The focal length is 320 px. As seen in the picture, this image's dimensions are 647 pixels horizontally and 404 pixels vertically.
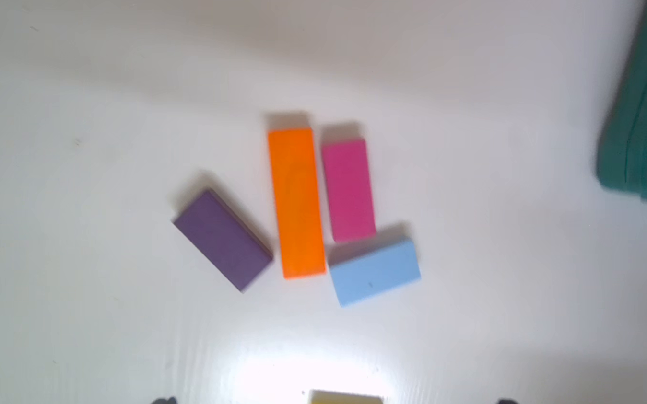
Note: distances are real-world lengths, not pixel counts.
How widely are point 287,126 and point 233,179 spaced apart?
0.047m

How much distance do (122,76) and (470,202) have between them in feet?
0.782

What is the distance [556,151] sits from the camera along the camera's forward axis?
0.234 metres

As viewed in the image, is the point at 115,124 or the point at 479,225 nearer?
the point at 115,124

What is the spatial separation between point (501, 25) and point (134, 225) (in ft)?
0.890

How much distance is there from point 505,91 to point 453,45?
0.156 ft

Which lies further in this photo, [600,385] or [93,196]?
[600,385]

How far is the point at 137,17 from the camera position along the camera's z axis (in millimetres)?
202

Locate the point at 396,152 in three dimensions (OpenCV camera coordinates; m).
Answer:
(0.050, -0.031, 0.222)

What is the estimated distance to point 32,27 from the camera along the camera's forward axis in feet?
0.648

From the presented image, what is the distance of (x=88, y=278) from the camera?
8.16 inches

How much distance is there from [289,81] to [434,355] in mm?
213

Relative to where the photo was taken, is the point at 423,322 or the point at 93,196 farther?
the point at 423,322

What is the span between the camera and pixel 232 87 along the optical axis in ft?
0.686

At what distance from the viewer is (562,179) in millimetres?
236

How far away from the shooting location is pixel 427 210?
22.7cm

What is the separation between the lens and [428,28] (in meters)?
0.219

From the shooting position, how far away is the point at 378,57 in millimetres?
217

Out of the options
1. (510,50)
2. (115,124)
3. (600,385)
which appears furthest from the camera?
(600,385)

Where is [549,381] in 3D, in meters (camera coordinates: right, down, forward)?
(0.189, 0.140, 0.248)

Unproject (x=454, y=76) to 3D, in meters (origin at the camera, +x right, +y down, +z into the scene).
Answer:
(0.089, -0.078, 0.223)

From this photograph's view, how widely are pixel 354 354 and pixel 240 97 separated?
0.604ft

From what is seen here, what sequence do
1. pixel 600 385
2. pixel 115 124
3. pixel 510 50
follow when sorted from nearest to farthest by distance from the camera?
1. pixel 115 124
2. pixel 510 50
3. pixel 600 385
